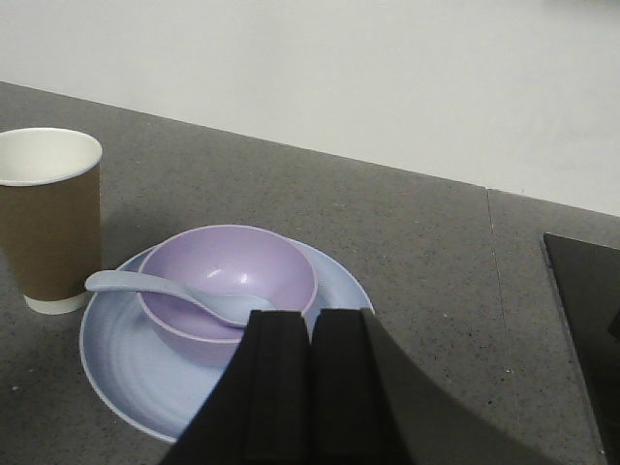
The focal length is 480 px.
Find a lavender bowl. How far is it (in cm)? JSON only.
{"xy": [223, 259], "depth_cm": 41.3}
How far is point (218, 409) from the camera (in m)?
0.077
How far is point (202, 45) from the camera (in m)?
0.681
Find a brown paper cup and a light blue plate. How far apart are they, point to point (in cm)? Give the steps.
Brown paper cup: pixel (50, 225), depth ~ 33.9 cm
Light blue plate: pixel (156, 389), depth ~ 32.9 cm
Difference in the image plane ~ 13.7 cm
Depth difference = 33.9 - 32.9 = 1.0 cm
Total distance = sqrt(difference in the image plane**2 + depth difference**2) = sqrt(13.7**2 + 1.0**2) = 13.7 cm
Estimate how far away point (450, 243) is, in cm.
54.4
